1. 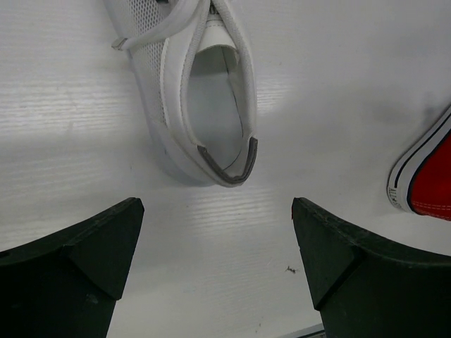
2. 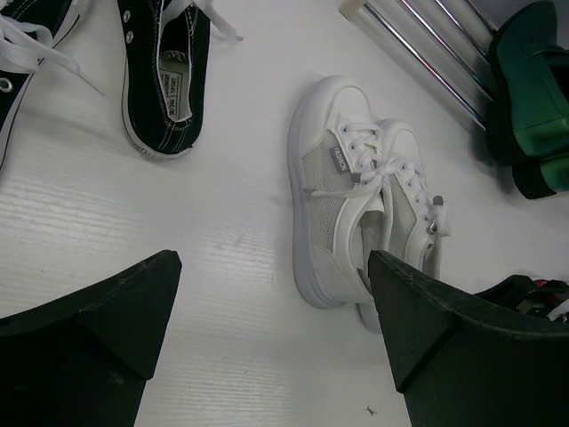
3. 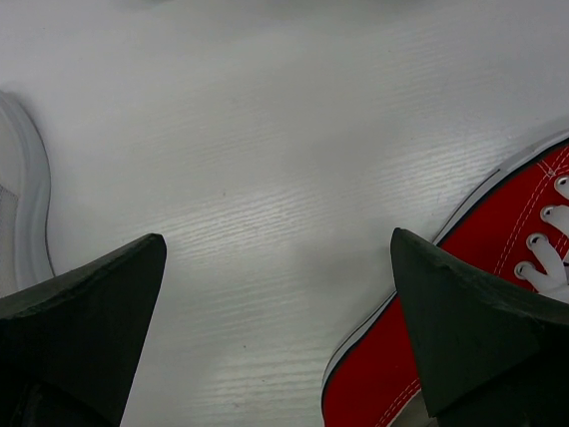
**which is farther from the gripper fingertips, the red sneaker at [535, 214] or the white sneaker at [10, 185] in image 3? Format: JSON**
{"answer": "white sneaker"}

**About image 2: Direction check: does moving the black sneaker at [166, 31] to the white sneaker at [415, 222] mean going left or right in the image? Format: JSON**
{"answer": "right"}

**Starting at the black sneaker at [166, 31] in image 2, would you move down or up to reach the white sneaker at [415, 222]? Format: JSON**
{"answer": "down"}

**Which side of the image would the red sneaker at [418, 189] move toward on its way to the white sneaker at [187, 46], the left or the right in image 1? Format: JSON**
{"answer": "left"}

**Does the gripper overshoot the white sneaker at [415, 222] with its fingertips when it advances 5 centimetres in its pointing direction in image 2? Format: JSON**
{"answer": false}

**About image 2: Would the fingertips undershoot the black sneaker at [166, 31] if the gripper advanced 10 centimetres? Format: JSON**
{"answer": true}

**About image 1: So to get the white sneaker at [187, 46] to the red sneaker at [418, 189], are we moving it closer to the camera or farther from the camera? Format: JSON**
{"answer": "farther"}

